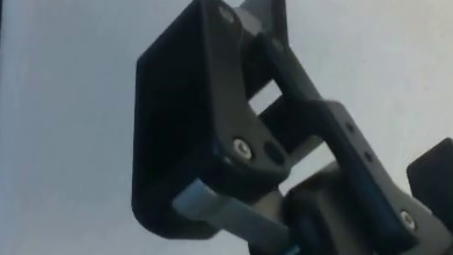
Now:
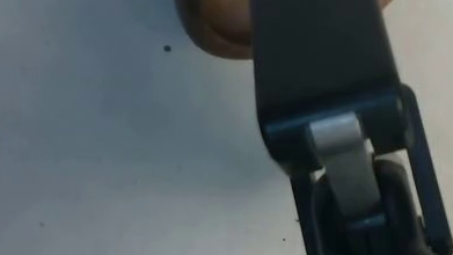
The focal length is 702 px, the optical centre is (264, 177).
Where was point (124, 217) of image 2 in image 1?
[340, 96]
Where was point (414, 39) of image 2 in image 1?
out of view
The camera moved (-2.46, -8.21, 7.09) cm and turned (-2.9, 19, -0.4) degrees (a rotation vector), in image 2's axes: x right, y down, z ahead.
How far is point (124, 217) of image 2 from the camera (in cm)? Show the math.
In image 1: (340, 96)
Lens distortion: small
With the camera's turn undone = (340, 96) rotated by (2.9, -19, 0.4) degrees = (105, 57)
Shift in y = 57 - 217 = -160 px
Pixels from centre = 57 - 177 = -120 px
Depth = (focal length * move down - pixels from centre * move ahead) / shift = (702 * (-8.21) - (-120) * 7.09) / (-160) = (-5763.42 - (-850.8)) / (-160) = -4912.62 / (-160) = 30.7 cm
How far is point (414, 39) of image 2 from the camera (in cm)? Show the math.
In image 1: out of view, so can't triangulate
Estimated depth ≈ 27.7 cm
